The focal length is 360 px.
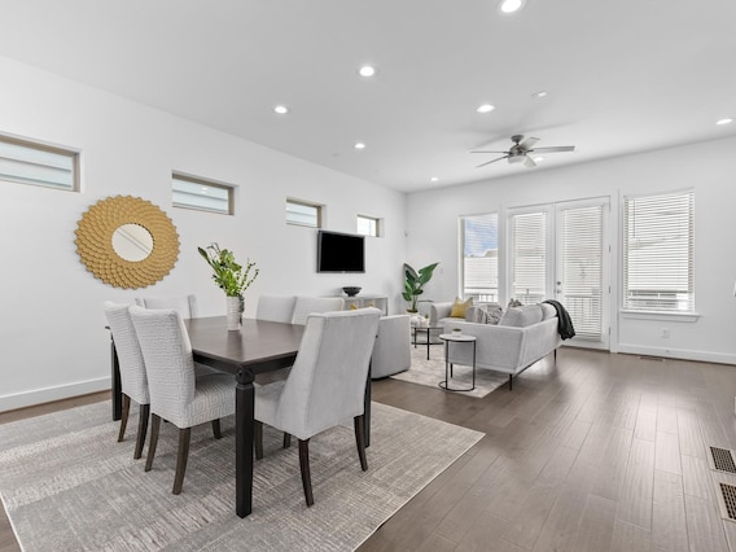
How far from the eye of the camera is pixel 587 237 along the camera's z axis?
19.8 feet

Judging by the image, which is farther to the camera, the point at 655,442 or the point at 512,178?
the point at 512,178

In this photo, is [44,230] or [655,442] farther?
[44,230]

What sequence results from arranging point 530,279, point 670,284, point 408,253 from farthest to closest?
point 408,253, point 530,279, point 670,284

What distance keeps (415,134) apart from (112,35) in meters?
3.28

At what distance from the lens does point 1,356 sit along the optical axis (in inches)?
118

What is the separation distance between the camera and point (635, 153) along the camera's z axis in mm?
5616

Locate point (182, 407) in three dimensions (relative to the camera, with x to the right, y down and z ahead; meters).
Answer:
(-0.98, 0.69, 1.87)

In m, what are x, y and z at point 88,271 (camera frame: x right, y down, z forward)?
(-2.73, -0.04, 3.45)

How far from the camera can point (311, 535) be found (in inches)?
64.1

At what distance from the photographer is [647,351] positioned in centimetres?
555

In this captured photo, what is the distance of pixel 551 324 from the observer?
463cm

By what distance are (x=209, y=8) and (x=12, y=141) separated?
2.31m

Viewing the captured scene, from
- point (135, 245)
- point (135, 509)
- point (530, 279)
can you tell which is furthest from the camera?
point (530, 279)

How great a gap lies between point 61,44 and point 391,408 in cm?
405

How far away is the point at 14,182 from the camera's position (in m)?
3.08

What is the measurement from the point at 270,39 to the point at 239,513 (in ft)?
10.4

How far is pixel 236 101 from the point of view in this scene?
150 inches

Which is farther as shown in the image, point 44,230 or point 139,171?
point 139,171

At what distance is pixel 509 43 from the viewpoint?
9.44 ft

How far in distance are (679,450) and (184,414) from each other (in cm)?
319

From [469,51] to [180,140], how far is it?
3257 mm

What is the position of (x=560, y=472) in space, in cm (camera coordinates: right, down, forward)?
(116, 118, 224)
